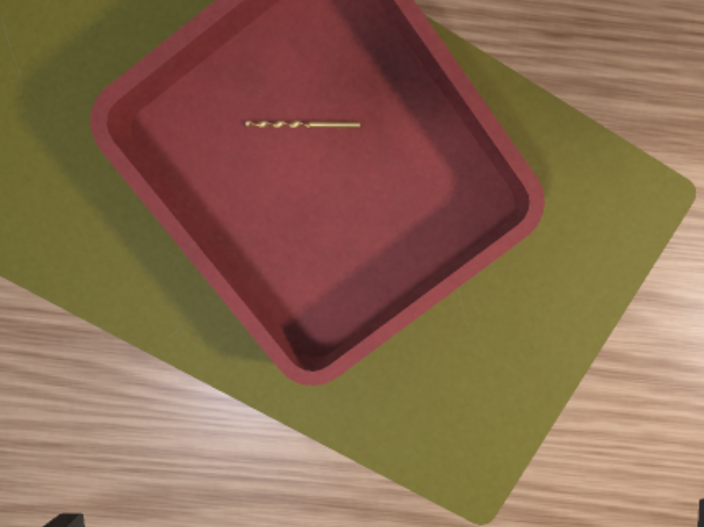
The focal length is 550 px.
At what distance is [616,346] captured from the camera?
0.305m

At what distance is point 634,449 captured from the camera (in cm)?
31.1

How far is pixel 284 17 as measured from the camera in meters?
0.288

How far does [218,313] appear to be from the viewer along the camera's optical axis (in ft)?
1.010

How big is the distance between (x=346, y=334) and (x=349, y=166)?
0.303 feet

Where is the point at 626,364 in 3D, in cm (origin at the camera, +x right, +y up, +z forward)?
(15.9, -5.9, 30.6)

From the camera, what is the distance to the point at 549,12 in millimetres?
288

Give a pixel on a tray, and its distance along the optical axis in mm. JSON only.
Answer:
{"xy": [320, 197], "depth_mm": 297}

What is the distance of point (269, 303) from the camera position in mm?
304

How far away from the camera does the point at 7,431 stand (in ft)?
1.044

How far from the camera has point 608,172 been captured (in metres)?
0.295

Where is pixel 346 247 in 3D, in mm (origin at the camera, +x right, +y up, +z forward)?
(-3, 8, 300)
